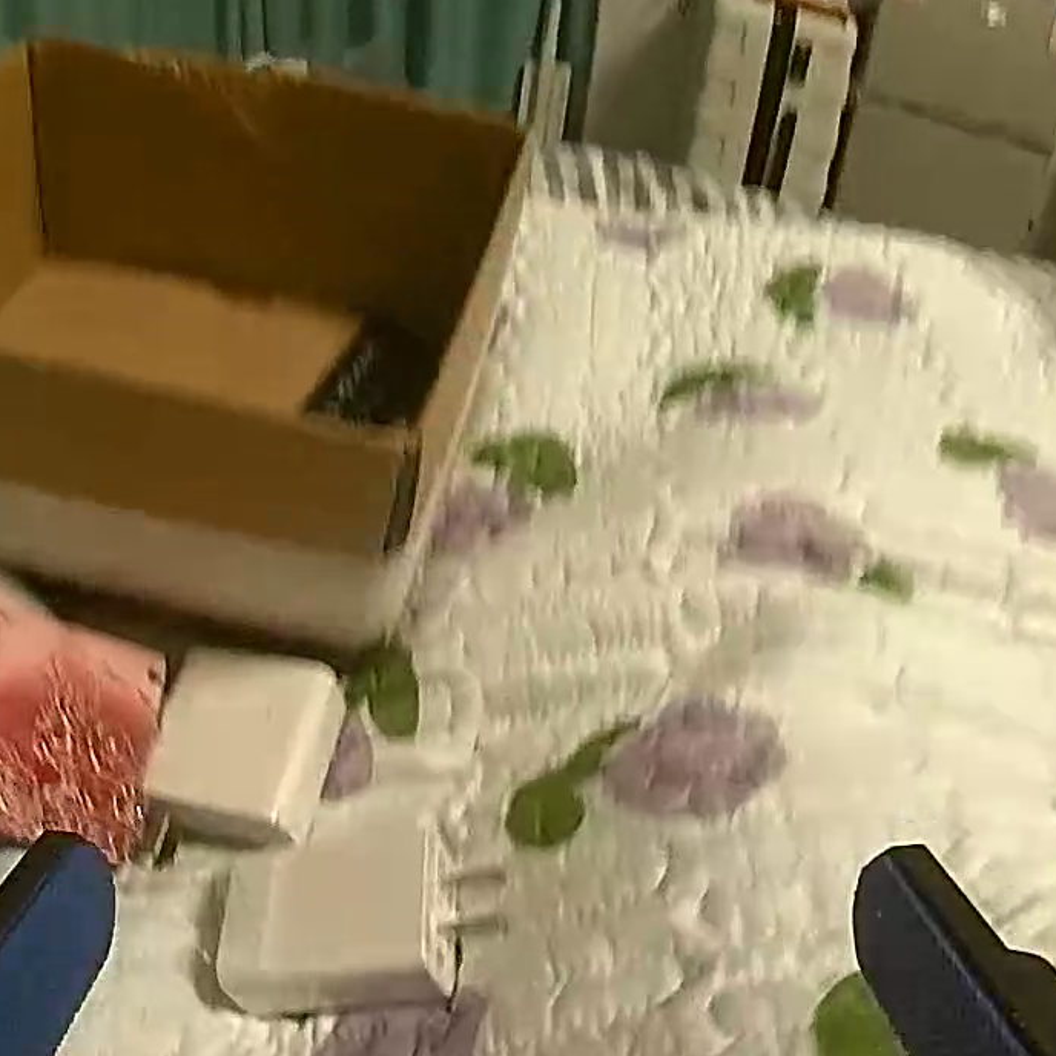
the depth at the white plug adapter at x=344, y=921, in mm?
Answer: 200 millimeters
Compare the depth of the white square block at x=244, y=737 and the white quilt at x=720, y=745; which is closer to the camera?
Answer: The white quilt
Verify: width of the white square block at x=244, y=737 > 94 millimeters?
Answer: Nope
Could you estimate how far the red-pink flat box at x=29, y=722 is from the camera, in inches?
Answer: 9.0 inches
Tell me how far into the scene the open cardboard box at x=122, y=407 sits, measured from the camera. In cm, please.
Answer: 21.0 centimeters
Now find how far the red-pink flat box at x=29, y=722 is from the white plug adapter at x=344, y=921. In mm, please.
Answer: 101 millimeters
